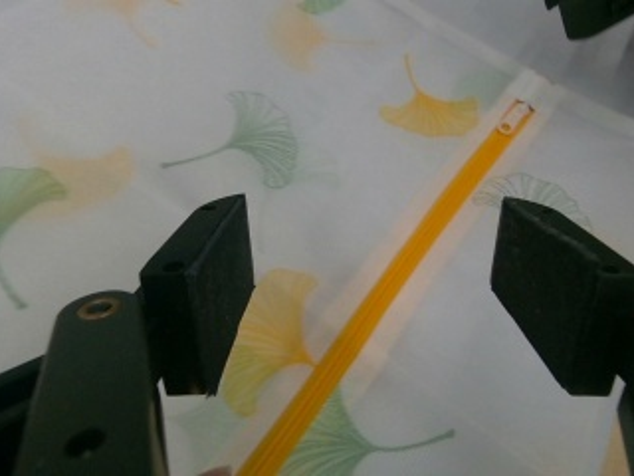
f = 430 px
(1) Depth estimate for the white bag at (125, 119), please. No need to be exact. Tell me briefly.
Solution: Relative to the camera, the white bag at (125, 119) sits at a depth of 20 cm.
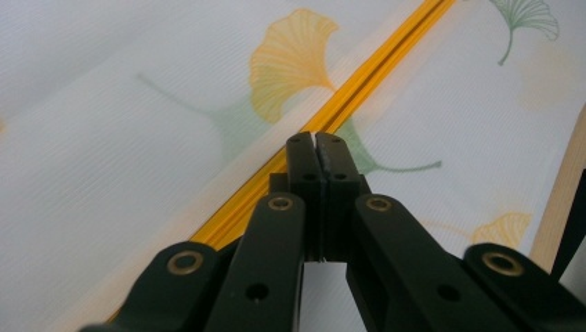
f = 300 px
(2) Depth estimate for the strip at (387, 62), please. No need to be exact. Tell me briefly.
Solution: Relative to the camera, the strip at (387, 62) sits at a depth of 14 cm.
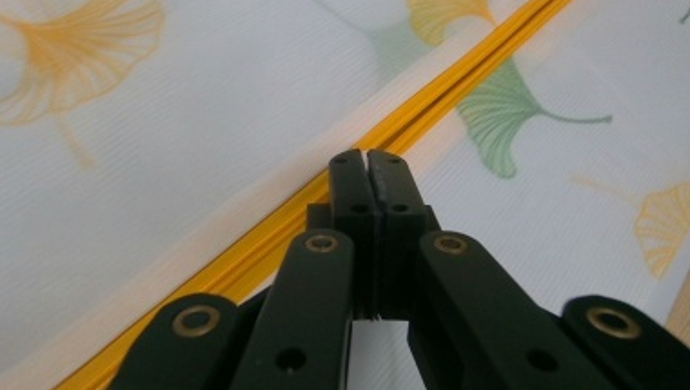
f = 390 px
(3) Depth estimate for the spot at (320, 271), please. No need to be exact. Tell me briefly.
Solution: Relative to the camera, the spot at (320, 271) sits at a depth of 6 cm.
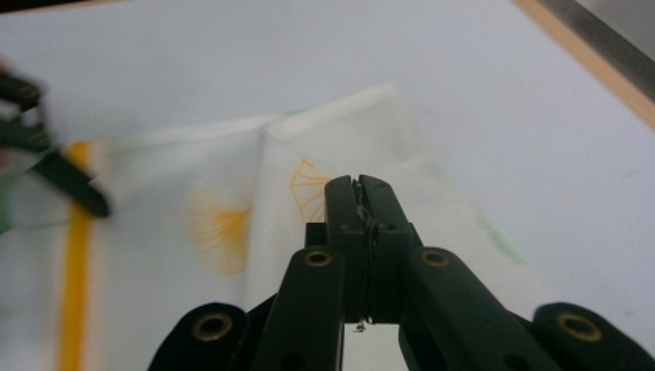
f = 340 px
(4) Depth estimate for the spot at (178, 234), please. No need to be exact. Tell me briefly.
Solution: Relative to the camera, the spot at (178, 234) sits at a depth of 18 cm.
